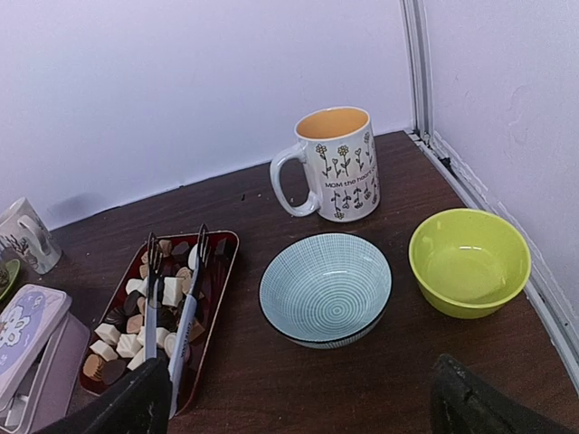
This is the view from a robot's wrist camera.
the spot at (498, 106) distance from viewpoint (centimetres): 30
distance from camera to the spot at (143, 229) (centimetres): 48
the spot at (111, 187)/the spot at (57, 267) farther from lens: spot at (111, 187)
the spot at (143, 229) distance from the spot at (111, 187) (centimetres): 19
